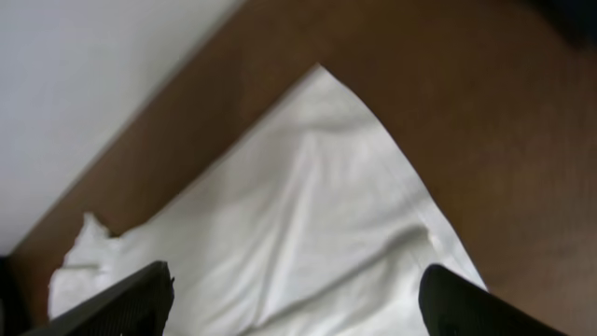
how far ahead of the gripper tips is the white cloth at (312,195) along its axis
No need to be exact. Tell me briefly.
Roughly 21 centimetres.

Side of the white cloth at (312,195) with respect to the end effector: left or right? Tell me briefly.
Right, no doubt.

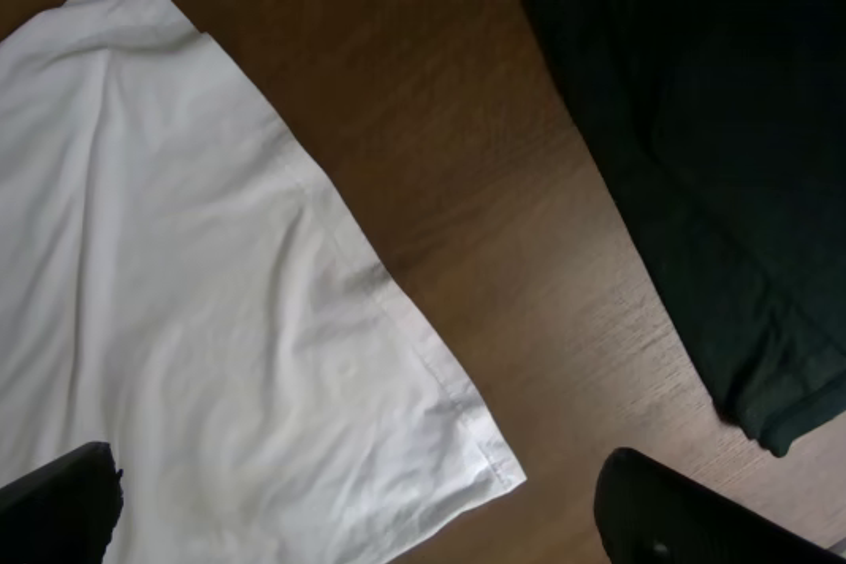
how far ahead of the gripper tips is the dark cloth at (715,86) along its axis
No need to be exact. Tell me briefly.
Roughly 27 centimetres.

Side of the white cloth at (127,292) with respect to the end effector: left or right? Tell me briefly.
Left, no doubt.

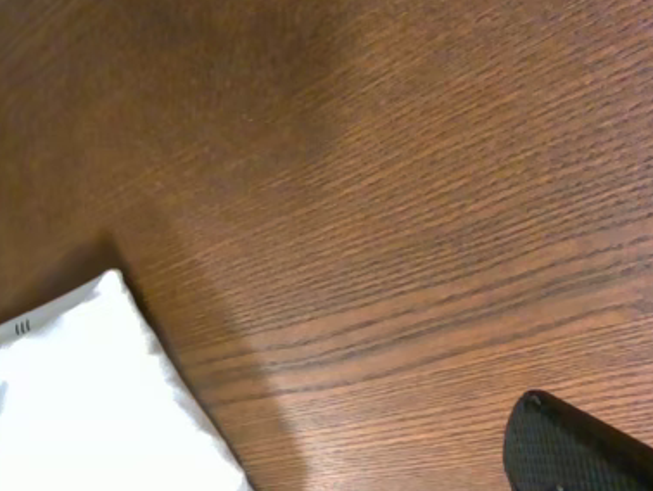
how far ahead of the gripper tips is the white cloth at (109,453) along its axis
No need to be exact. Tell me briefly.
Roughly 13 centimetres.

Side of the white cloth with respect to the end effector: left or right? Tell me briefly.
Left, no doubt.

